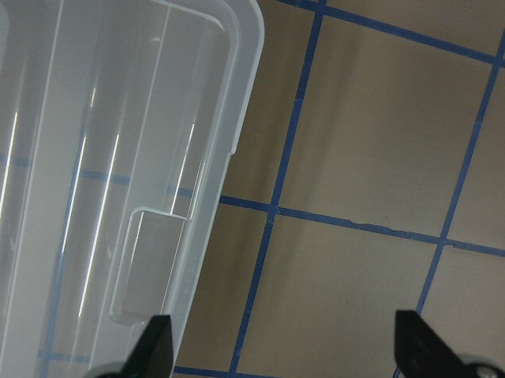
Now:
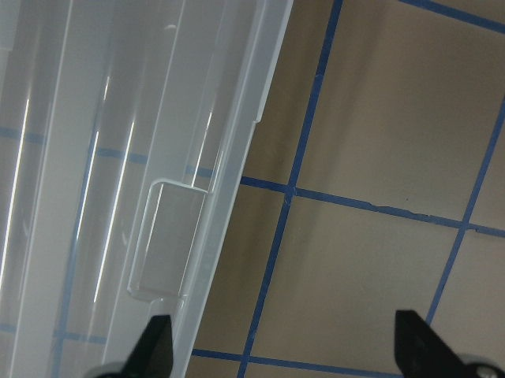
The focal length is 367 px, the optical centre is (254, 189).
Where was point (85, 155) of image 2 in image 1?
[71, 178]
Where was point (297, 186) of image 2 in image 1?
[279, 205]
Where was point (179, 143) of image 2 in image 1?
[163, 165]
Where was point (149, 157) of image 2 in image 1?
[134, 178]
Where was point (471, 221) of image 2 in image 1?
[448, 237]
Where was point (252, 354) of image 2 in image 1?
[238, 371]
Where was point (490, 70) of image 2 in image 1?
[462, 92]
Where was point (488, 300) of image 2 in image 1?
[468, 313]
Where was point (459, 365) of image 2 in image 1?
on the gripper
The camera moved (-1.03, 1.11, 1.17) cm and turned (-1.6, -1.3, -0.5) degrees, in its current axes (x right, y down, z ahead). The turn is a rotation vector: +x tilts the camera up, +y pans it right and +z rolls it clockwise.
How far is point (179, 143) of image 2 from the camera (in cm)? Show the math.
In image 1: (163, 165)
Lens distortion: small
Corrected for the turn = (163, 165) rotated by (1.6, 1.3, 0.5) degrees = (172, 154)
Parallax in y = 154 - 143 = 11 px
Pixels from centre = 154 - 189 = -35 px
Depth = (focal length * move down - pixels from centre * move ahead) / parallax = (367 * 1.11 - (-35) * 1.17) / 11 = (407.37 - (-40.95)) / 11 = 448.32 / 11 = 40.8 cm
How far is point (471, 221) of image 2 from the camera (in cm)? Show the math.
In image 1: (448, 237)
Lens distortion: small
Corrected for the turn = (448, 237) rotated by (1.6, 1.3, 0.5) degrees = (458, 229)
Parallax in x = 458 - 471 = -13 px
Pixels from centre = 458 - 254 = 204 px
Depth = (focal length * move right - pixels from centre * move ahead) / parallax = (367 * (-1.03) - 204 * 1.17) / (-13) = (-378.01 - 238.68) / (-13) = -616.69 / (-13) = 47.4 cm
